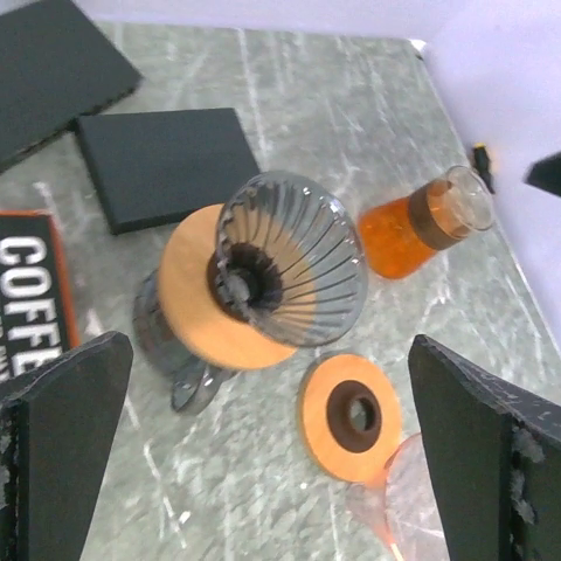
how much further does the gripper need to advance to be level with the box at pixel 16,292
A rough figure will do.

12 centimetres

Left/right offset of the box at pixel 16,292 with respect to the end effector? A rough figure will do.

17 centimetres to the left

